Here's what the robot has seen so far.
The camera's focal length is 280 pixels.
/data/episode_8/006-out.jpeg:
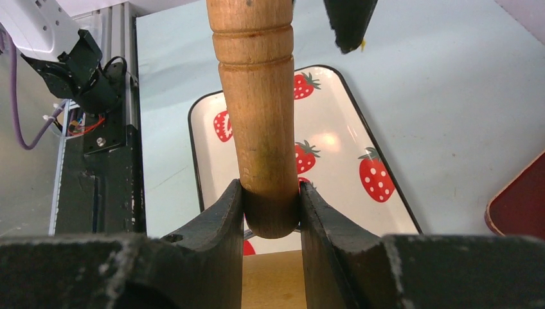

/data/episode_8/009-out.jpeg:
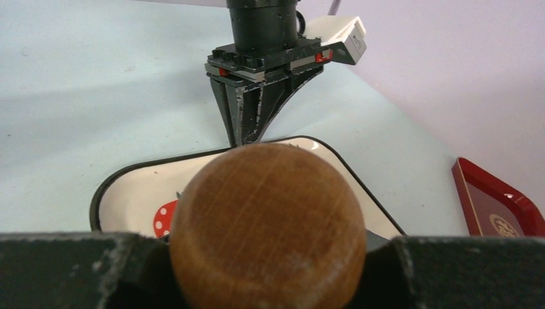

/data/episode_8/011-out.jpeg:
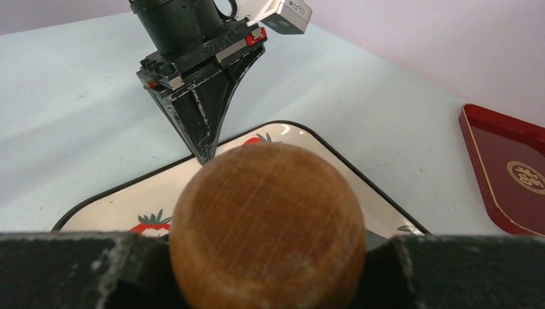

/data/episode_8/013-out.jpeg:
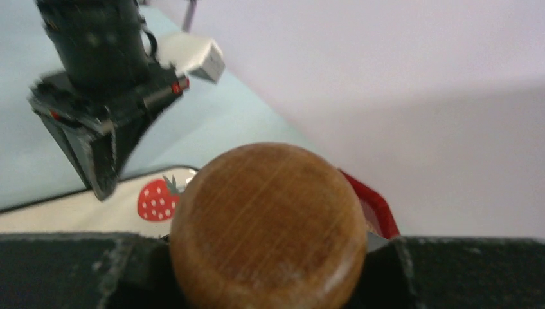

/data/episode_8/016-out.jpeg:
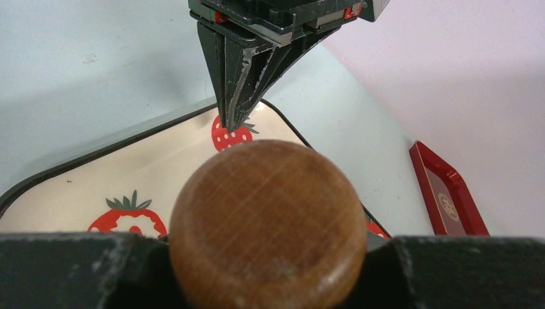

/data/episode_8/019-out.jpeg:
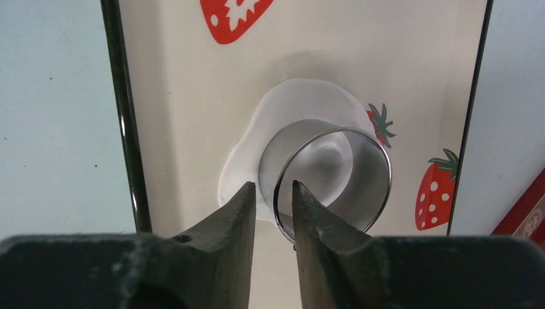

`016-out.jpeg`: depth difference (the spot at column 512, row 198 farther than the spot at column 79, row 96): 39 cm
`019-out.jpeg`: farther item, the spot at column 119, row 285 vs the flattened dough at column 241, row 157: The flattened dough at column 241, row 157
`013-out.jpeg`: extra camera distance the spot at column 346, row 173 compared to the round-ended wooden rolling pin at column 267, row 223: 54 cm
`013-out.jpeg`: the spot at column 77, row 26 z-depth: 17 cm
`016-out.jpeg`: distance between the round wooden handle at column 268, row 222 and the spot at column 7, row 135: 19 cm
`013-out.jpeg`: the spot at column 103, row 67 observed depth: 19 cm
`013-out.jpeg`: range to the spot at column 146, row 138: 35 cm
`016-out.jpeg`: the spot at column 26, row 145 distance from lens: 17 cm
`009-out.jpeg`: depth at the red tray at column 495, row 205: 46 cm
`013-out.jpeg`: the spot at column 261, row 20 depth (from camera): 57 cm
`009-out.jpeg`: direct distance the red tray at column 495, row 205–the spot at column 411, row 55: 31 cm
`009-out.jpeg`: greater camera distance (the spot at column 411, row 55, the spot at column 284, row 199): The spot at column 411, row 55
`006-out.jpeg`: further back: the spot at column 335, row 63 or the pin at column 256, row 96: The spot at column 335, row 63
